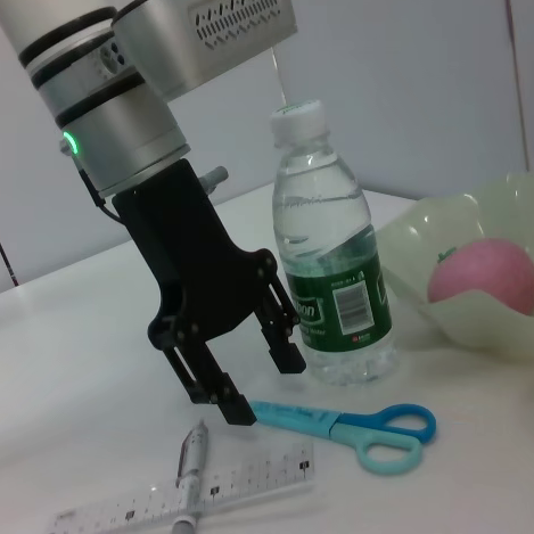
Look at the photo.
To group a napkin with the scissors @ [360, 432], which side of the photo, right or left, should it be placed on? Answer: right
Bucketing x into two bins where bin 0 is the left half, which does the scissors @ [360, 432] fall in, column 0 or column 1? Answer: column 1
